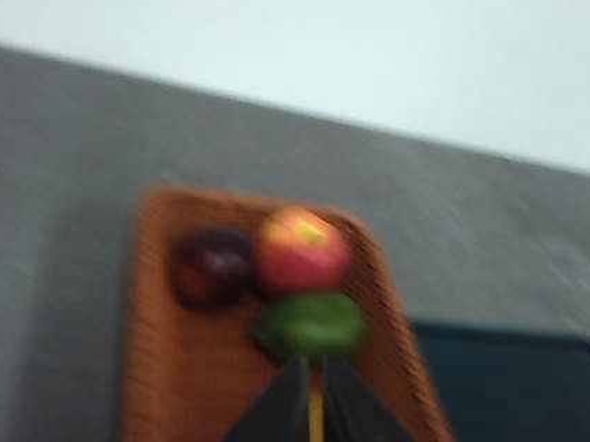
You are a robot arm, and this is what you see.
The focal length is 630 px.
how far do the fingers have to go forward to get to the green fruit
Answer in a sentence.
To be level with the green fruit, the gripper must still advance 27.8 cm.
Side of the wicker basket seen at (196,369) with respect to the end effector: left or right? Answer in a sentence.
The wicker basket lies to the gripper's left.
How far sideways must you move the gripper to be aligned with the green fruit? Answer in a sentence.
The left/right gap between the gripper fingers and the green fruit measures 0.5 cm to the left.
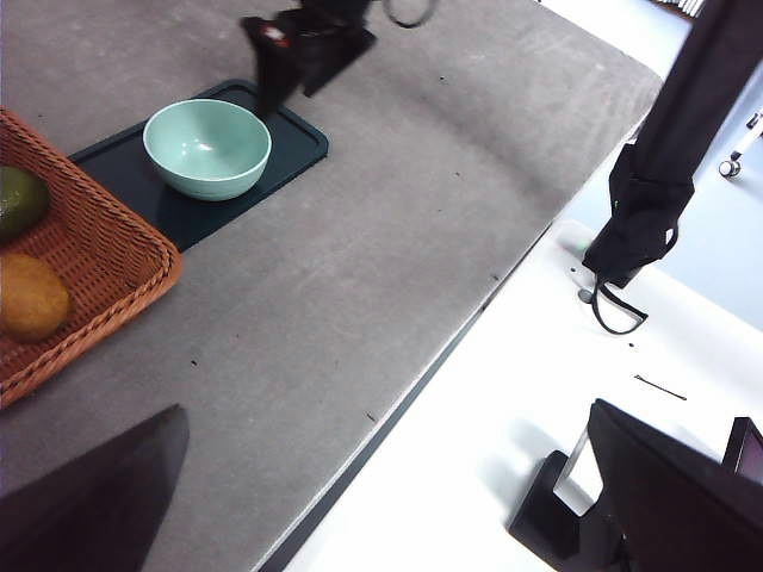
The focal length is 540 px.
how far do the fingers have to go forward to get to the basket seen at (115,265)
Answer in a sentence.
To be level with the basket, the gripper must still advance 35.2 cm.
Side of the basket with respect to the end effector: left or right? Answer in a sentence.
The basket lies to the gripper's left.
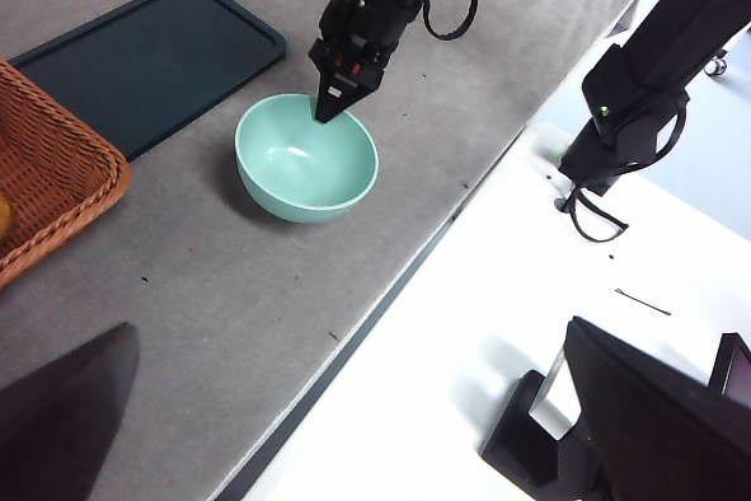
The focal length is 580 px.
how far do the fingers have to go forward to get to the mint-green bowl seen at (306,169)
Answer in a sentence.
To be level with the mint-green bowl, the gripper must still advance 41.8 cm.
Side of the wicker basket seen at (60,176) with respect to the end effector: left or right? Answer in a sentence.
The wicker basket lies to the gripper's left.
